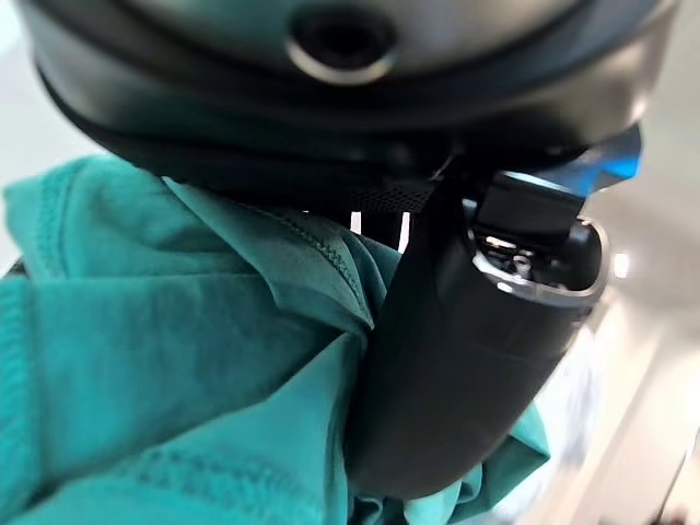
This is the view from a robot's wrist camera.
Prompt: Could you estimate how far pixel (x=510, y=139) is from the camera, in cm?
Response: Roughly 6.2 cm.

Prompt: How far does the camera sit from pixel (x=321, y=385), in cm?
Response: About 8.7 cm.

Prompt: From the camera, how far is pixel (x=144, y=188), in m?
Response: Somewhere near 0.091 m.

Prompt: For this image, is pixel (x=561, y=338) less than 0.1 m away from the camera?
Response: yes

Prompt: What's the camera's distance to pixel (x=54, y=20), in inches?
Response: 3.1 in or so.

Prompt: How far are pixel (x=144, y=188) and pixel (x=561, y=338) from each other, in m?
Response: Somewhere around 0.111 m.

